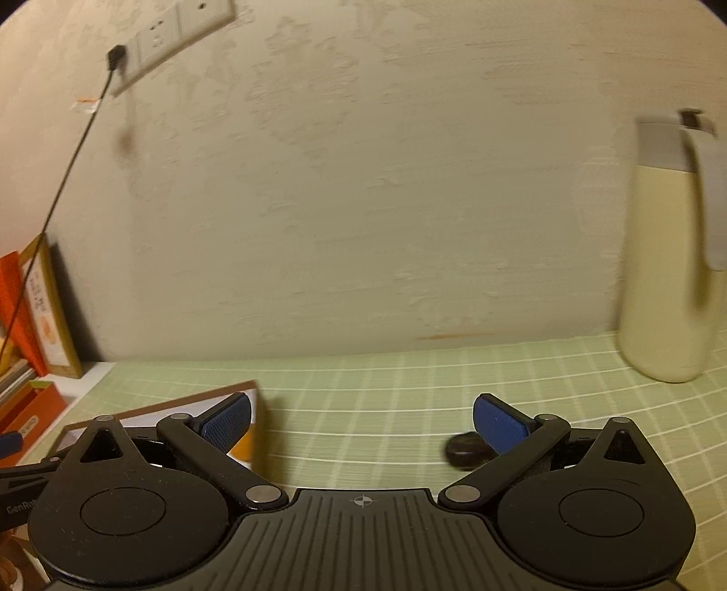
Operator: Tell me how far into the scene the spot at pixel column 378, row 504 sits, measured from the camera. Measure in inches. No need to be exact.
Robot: roughly 2 in
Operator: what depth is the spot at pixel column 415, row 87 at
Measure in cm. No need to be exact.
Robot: roughly 31 cm
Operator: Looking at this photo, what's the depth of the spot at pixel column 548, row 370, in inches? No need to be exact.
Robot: roughly 13 in
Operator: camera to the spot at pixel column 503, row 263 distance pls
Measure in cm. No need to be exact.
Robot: roughly 37 cm
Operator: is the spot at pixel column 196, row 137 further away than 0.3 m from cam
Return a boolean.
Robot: true
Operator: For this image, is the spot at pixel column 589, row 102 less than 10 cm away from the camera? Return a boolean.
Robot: false
